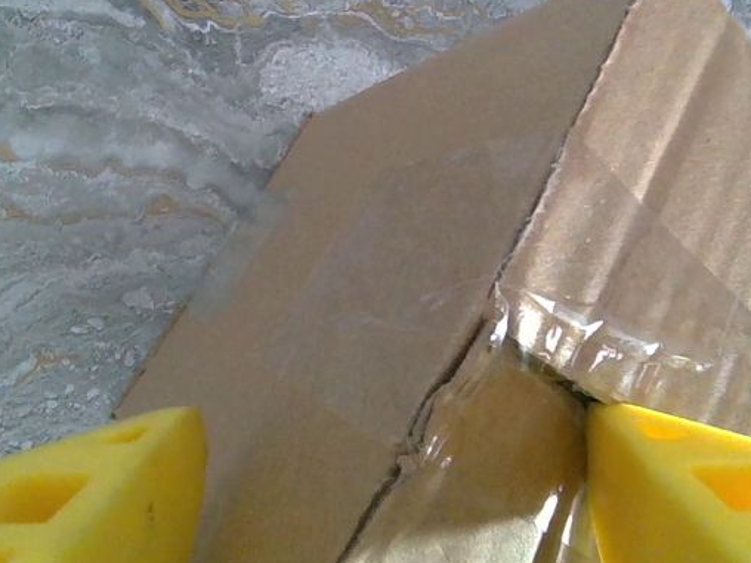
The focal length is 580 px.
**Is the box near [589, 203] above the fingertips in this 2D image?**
yes

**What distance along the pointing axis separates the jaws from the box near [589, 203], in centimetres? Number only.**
1.0

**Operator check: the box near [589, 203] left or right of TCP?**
right

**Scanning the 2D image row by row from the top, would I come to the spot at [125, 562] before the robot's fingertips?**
no

